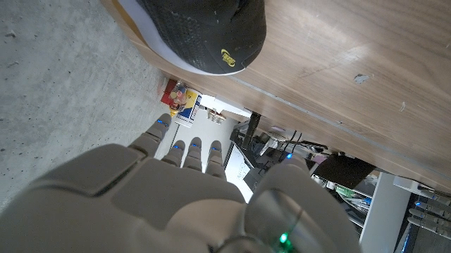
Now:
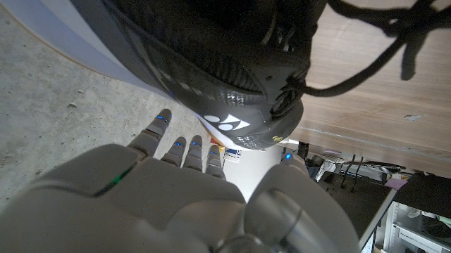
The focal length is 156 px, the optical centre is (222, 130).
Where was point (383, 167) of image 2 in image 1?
[312, 146]
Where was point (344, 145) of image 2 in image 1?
[290, 117]
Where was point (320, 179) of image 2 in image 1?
[264, 154]
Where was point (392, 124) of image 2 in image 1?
[339, 89]
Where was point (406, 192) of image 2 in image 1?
[323, 166]
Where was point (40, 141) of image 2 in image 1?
out of view
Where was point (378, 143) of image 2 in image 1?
[318, 116]
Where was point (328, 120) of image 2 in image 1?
[285, 79]
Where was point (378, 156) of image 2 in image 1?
[312, 132]
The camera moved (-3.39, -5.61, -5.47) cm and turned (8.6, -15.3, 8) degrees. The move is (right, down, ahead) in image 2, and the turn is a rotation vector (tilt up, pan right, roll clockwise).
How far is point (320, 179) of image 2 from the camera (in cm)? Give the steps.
In image 1: (264, 154)
Lens distortion: small
Corrected for the turn = (264, 154) rotated by (-8.6, 15.3, -8) degrees = (321, 173)
Shift in y = 173 - 179 = -6 px, too small to triangulate
Depth ≈ 124.4 cm
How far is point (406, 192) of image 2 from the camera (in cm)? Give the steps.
In image 1: (323, 166)
Lens distortion: small, but non-square pixels can throw off triangulation
Depth ≈ 83.6 cm
